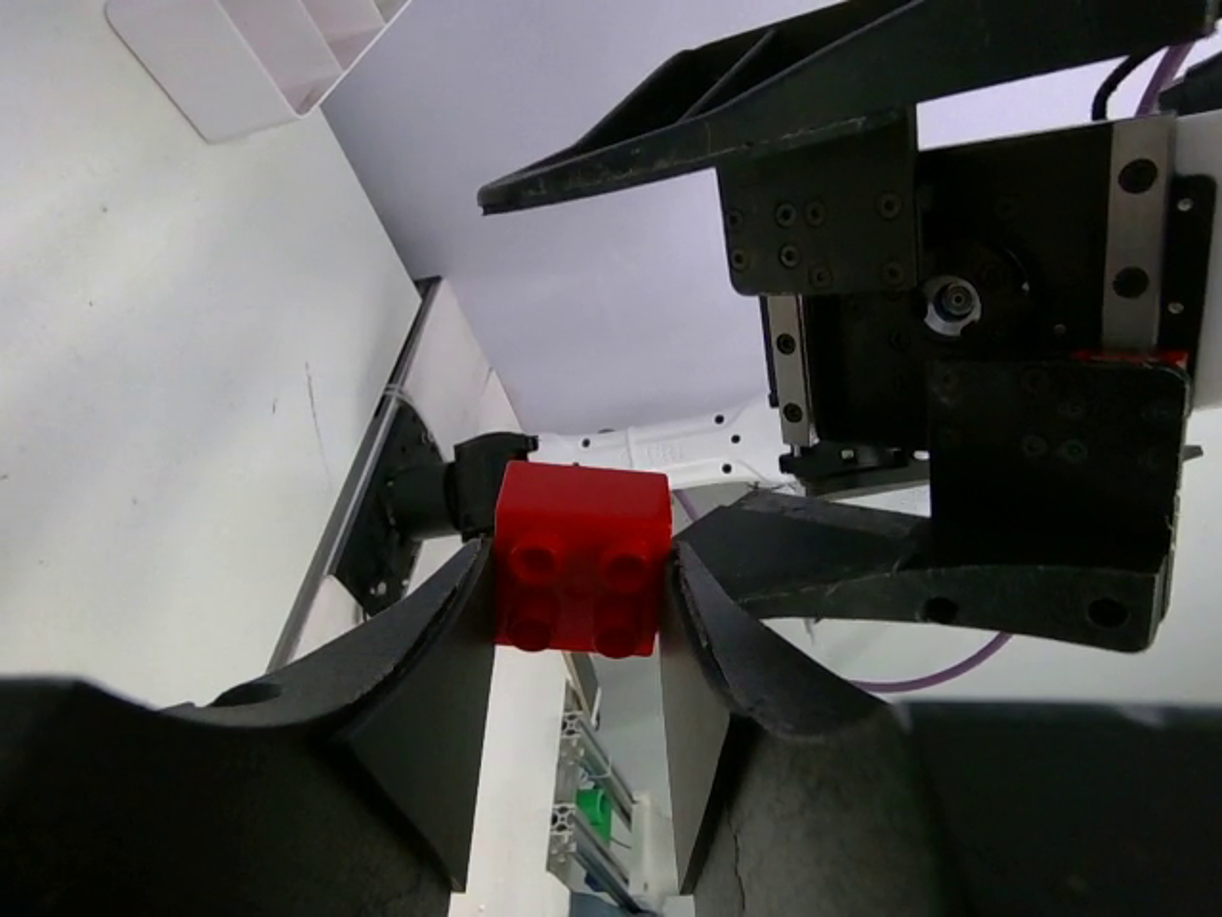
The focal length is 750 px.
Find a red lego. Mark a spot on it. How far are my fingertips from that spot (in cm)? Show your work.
Where the fingertips would meet: at (578, 552), depth ~ 14.9 cm
Red lego: at (583, 533), depth ~ 13.4 cm
Forward = object depth - fingertip depth = 13.4 - 14.9 = -1.5 cm
Right of the fingertips ~ 0.1 cm
Down from the fingertips ~ -0.5 cm
Straight-line distance = sqrt(forward**2 + right**2 + down**2) = sqrt((-1.5)**2 + 0.1**2 + (-0.5)**2) = 1.6 cm
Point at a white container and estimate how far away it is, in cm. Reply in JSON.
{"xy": [243, 67], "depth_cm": 44.7}
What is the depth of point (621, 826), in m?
1.13
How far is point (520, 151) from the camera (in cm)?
70.0
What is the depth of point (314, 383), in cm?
56.8
